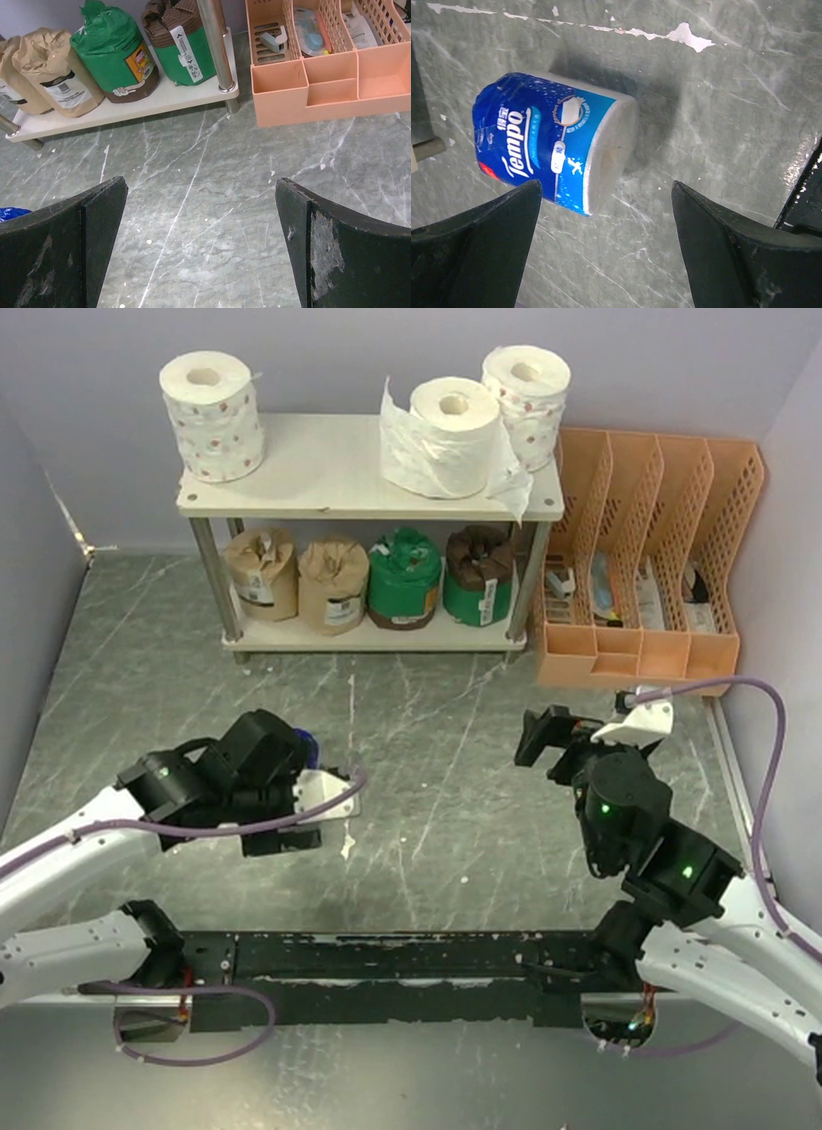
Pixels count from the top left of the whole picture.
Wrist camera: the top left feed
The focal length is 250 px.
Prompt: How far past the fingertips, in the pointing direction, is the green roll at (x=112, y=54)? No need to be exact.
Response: about 11 in

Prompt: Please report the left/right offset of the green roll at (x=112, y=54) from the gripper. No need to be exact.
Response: left 6 in

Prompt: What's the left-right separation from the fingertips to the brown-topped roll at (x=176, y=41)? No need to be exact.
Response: left 2 in

